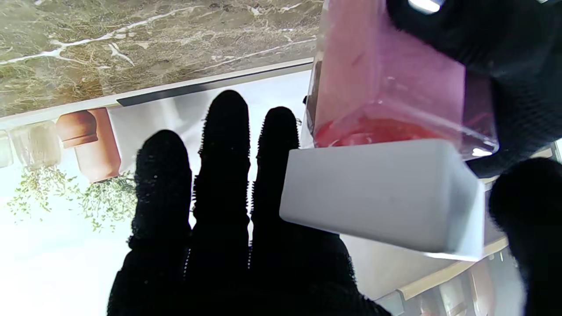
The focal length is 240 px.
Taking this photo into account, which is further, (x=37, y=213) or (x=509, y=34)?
(x=37, y=213)

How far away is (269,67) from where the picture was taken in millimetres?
586

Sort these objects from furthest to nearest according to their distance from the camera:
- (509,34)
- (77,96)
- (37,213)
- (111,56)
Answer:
(37,213)
(77,96)
(111,56)
(509,34)

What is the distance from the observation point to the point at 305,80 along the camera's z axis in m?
0.65

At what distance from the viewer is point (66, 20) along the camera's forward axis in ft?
0.81

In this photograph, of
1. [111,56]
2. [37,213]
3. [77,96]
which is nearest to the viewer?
[111,56]

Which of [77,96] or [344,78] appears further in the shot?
[77,96]

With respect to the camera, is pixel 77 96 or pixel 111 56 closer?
pixel 111 56

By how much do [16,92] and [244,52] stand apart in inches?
14.26

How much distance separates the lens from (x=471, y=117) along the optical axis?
0.277ft

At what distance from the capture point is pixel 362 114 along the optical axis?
0.272 ft

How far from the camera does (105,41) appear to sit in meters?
0.30

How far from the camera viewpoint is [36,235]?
1.614ft

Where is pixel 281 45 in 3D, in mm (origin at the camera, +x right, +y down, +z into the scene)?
(16, -205, 441)

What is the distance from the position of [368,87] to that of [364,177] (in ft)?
0.10

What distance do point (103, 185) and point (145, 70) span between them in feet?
0.95

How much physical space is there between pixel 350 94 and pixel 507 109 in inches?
2.54

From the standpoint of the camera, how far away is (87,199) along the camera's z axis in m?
0.52

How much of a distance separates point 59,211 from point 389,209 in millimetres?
662

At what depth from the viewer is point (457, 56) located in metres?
0.08

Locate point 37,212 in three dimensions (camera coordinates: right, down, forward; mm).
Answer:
(-493, 116, 495)

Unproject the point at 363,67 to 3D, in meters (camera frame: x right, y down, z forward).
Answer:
(0.031, -0.031, 0.082)

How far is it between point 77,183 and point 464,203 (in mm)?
655
